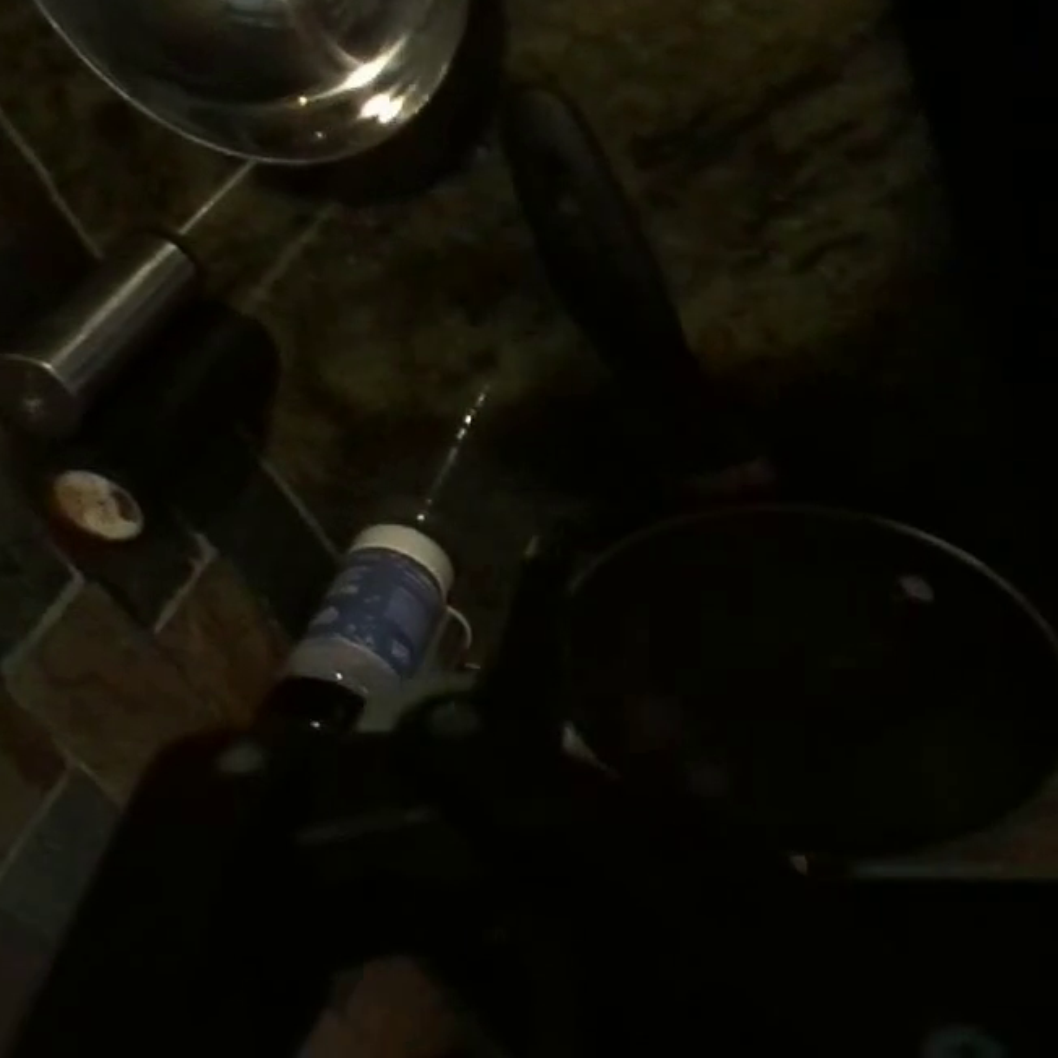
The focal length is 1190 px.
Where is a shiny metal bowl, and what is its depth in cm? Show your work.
Pixel: (260, 20)
Endpoints: (55, 28), (463, 28)
Size in pixels = 463 - 55 = 408 px
Actual size ~ 11.1 cm
Distance = focal length * actual size / size in pixels = 1190 * 11.1 / 408 = 32.4 cm
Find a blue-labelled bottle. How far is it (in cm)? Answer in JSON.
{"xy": [375, 610], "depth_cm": 45.6}
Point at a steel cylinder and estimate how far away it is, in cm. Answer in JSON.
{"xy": [98, 336], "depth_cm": 38.4}
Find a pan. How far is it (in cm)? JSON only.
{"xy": [830, 685], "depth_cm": 50.4}
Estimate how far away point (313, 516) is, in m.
0.503
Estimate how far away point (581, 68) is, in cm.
35.5
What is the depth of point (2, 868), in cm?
34.0
